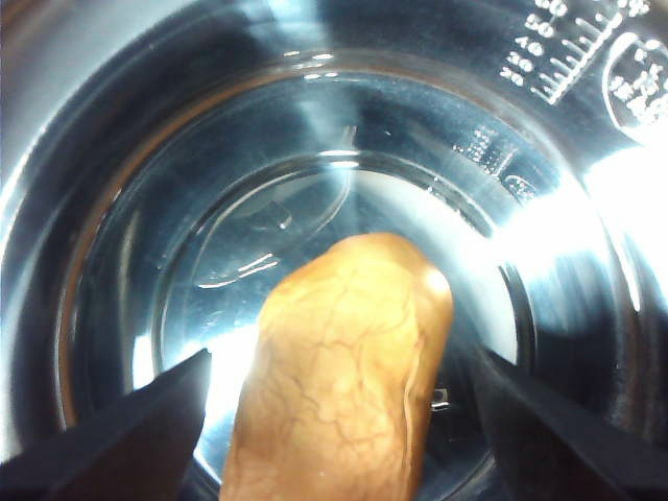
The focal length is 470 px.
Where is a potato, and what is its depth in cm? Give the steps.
Pixel: (332, 422)
Edge pixels: (255, 356), (432, 391)
Apparent size = √((432 − 255)² + (391 − 356)²) = 180 px
True size ≈ 4.2 cm
Depth = focal length × true size / apparent size = 470 × 4.2 / 180 = 11.0 cm
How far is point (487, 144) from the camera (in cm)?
14.4
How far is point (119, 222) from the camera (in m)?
0.161
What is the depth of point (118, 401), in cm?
9.5
